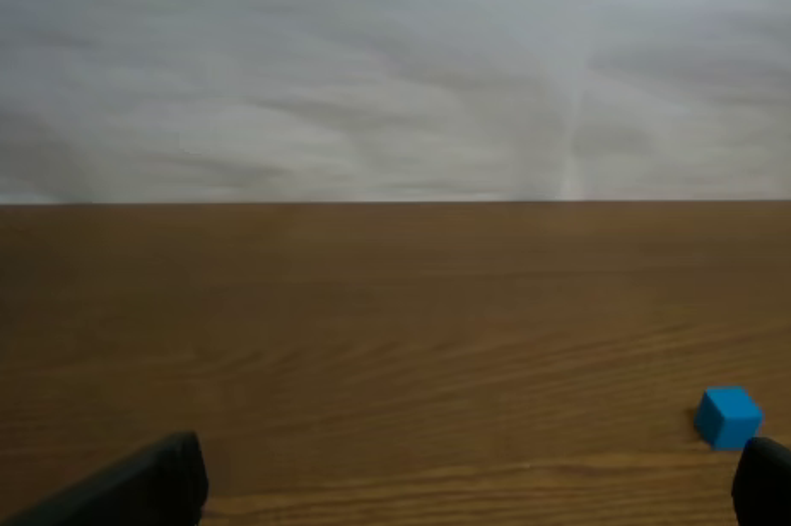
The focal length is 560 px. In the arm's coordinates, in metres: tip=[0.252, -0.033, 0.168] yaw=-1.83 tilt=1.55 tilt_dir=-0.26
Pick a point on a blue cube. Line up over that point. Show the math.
Blue cube: pixel (726, 417)
Where the gripper would land: below the picture
Offset right in the picture ≈ 0.157 m
Offset up in the picture ≈ 0.191 m
Picture right, in the arm's axes = (cos(yaw), sin(yaw)) = (cos(-1.83), sin(-1.83)) = (-0.256, -0.967)
Picture up, in the arm's axes = (-sin(yaw), cos(yaw)) = (0.967, -0.256)
Move = offset right * picture right + offset up * picture up = 0.157 * (-0.256, -0.967) + 0.191 * (0.967, -0.256) = (0.145, -0.201) m
New position = tip + move = (0.252, -0.033) + (0.145, -0.201) = (0.397, -0.234) m
Distance to move = sqrt(0.145^2 + (-0.201)^2) = 0.248 m
Lined up already (within 0.02 m)? 0.248 >= 0.02, so no
